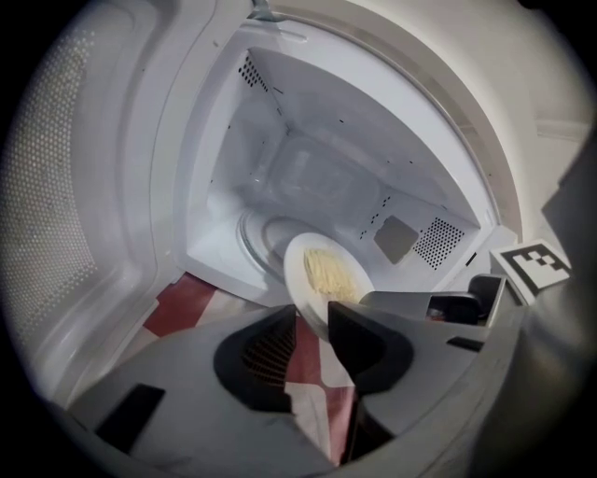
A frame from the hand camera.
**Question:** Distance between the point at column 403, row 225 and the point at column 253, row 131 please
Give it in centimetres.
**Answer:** 29.6 centimeters

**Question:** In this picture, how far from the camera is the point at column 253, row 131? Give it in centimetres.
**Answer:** 16.1 centimeters

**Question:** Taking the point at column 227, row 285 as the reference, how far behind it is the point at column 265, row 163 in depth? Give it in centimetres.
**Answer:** 14.1 centimeters

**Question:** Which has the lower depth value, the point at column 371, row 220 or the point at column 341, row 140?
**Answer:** the point at column 341, row 140

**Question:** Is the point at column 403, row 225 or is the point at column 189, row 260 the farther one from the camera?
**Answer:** the point at column 403, row 225

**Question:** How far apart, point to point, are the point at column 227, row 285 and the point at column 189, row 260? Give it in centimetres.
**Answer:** 4.6 centimeters

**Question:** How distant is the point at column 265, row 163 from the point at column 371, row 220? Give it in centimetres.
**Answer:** 29.0 centimeters

